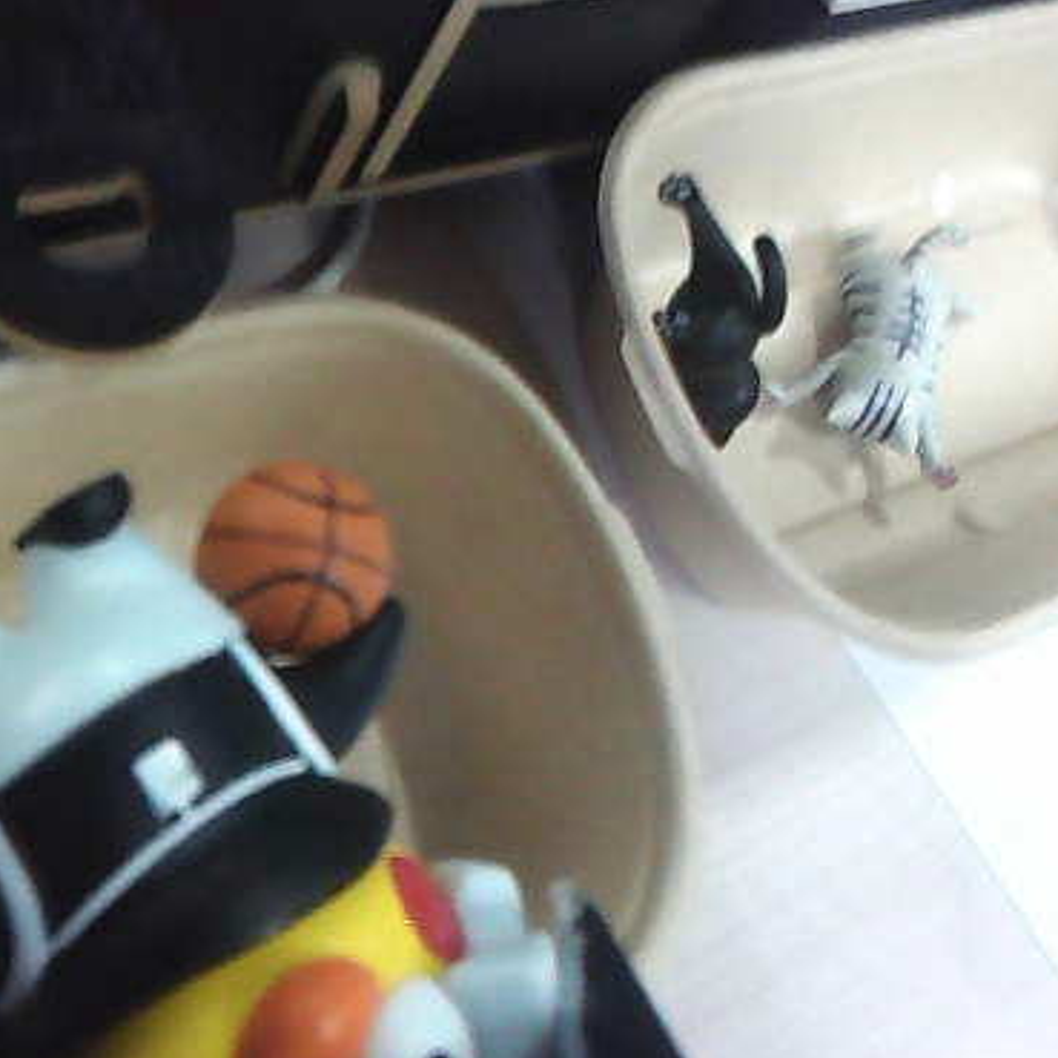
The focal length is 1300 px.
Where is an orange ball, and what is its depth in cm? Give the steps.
Pixel: (293, 551)
Edge pixels: (237, 483), (362, 622)
Apparent span = sqrt((362 - 237)^2 + (622 - 483)^2) = 187 px
Real span ≈ 1.5 cm
Distance from the camera = focal length * real span / apparent span = 1300 * 1.5 / 187 = 10.4 cm
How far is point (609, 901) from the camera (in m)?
0.180
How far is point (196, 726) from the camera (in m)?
0.085
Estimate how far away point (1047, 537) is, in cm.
26.0
